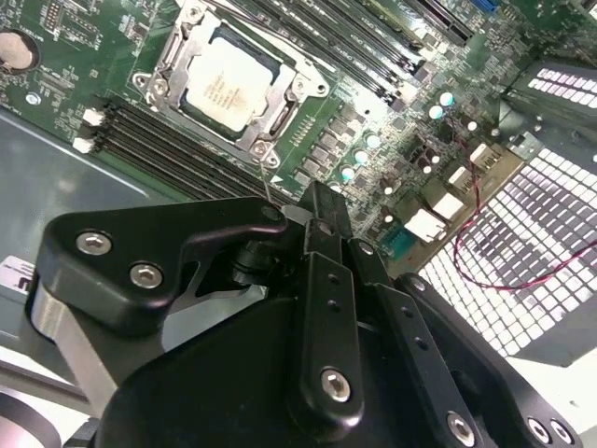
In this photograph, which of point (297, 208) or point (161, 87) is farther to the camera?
point (161, 87)

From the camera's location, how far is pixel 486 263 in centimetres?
20.2

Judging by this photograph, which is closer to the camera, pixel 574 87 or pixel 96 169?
pixel 574 87

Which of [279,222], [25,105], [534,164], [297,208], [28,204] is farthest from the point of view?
[28,204]

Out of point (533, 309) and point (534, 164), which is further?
point (534, 164)

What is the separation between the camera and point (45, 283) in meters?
0.069

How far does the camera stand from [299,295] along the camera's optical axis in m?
0.088

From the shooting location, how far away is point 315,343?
0.229 feet

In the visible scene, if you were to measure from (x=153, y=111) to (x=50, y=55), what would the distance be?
6.5 centimetres

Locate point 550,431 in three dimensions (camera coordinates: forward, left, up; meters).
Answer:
(0.077, -0.054, -0.044)

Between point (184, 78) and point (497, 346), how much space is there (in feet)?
0.724

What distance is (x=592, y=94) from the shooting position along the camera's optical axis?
0.554ft

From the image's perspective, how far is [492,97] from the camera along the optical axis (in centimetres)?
23.0

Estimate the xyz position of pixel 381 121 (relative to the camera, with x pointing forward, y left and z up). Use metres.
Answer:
(0.238, -0.054, 0.065)

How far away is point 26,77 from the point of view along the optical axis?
22.5cm

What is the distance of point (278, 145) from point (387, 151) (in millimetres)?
73

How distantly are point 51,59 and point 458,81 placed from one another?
0.247m

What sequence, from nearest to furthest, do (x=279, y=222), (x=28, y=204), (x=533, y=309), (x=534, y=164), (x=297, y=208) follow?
(x=279, y=222), (x=297, y=208), (x=533, y=309), (x=534, y=164), (x=28, y=204)

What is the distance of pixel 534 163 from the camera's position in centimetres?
20.6

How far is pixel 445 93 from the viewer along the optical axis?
0.725ft

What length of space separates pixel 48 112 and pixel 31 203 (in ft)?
0.224

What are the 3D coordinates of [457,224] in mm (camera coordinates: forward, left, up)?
(237, -103, -2)

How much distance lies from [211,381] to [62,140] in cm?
24.6
